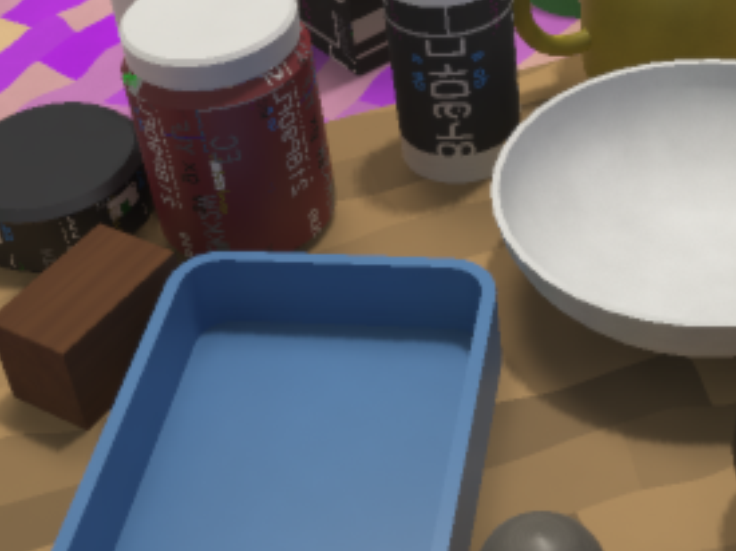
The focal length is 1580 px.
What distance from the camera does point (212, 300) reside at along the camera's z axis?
2.076 feet

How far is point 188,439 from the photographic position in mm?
594

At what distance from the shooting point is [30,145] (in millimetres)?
695

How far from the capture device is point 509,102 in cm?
68.2

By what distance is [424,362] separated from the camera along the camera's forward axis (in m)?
0.610

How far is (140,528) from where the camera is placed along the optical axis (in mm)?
565

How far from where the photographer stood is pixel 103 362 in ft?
1.977

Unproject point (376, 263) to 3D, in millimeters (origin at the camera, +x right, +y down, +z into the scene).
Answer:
(3, -5, 607)

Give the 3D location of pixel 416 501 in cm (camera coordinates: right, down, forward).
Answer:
(1.7, 7.9, 55.8)

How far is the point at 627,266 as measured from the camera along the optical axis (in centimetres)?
63.5

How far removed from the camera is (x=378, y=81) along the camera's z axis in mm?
764
